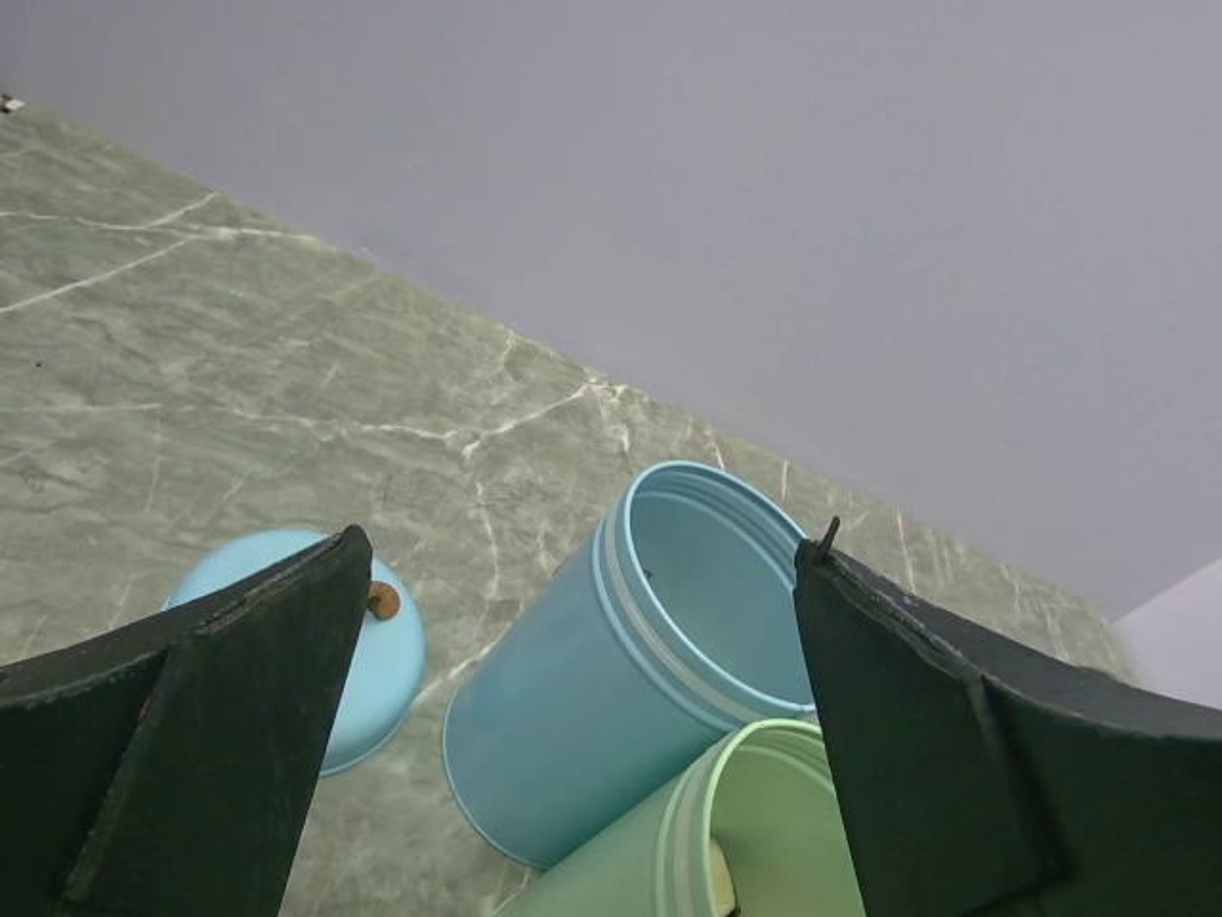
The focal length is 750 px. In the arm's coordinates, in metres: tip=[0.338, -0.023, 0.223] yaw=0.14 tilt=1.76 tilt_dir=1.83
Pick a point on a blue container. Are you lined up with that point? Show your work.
Blue container: pixel (655, 644)
Where the gripper would land if it went straight down: (284, 915)
Gap right in the picture ≈ 0.062 m
Gap up in the picture ≈ 0.048 m
Picture right, in the arm's axes = (cos(yaw), sin(yaw)) = (cos(0.14), sin(0.14)) = (0.990, 0.140)
Picture up, in the arm's axes = (-sin(yaw), cos(yaw)) = (-0.140, 0.990)
Move = gap right × picture right + gap up × picture up = 0.062 × (0.990, 0.140) + 0.048 × (-0.140, 0.990) = (0.055, 0.056) m
Goal = tip + move = (0.338, -0.023) + (0.055, 0.056) = (0.393, 0.033) m
Distance to move = √(0.055² + 0.056²) = 0.078 m
Lined up (within 0.02 m)? 0.078 ≥ 0.02, so no
